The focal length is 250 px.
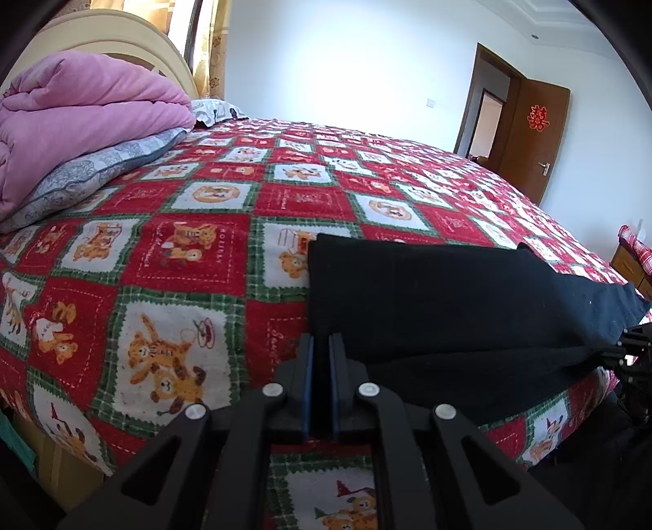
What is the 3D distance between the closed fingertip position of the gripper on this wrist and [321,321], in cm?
1.3

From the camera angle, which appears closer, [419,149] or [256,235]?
[256,235]

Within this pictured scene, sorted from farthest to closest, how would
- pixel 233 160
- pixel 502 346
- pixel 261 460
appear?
pixel 233 160 → pixel 502 346 → pixel 261 460

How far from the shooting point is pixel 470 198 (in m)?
0.493

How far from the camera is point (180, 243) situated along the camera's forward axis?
17.1cm

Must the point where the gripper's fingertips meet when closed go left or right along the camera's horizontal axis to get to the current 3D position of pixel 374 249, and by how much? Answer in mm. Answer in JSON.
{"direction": "right", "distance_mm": 37}

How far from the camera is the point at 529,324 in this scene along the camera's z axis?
5.78 inches

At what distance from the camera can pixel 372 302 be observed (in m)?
0.137

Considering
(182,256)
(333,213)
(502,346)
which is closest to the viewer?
(502,346)

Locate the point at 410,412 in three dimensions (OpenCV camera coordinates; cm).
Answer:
(3.0, 4.4, 6.9)

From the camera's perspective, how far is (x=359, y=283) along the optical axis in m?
0.144

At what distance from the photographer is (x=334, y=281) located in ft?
0.470

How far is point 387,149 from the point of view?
762 millimetres

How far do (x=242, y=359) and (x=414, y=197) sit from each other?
1.062ft

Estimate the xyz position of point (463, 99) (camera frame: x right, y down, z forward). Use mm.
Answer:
(1583, -1939, 1838)

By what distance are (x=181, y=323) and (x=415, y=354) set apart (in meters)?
0.134

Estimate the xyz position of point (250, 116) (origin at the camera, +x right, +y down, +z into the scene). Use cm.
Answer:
(-62.3, -148.3, 187.9)

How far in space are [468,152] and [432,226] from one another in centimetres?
496.8

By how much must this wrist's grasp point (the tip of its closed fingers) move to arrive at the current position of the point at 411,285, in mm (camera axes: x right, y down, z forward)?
(58, -30, 17)

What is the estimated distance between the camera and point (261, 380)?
0.119 m

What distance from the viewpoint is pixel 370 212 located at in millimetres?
255

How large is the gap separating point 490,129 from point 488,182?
4.134 metres

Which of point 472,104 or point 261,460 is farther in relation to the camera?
point 472,104

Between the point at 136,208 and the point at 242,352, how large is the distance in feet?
0.648

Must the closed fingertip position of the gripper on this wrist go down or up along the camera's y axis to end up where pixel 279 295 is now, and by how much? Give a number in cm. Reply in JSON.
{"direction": "up", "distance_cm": 2.4}

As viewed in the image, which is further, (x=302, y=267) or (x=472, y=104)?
(x=472, y=104)

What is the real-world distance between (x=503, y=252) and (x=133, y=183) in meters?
0.449
